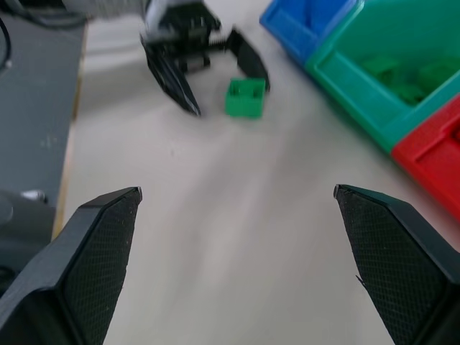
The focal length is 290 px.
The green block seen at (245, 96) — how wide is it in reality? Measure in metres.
0.032 m
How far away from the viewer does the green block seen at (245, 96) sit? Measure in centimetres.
24.7 cm
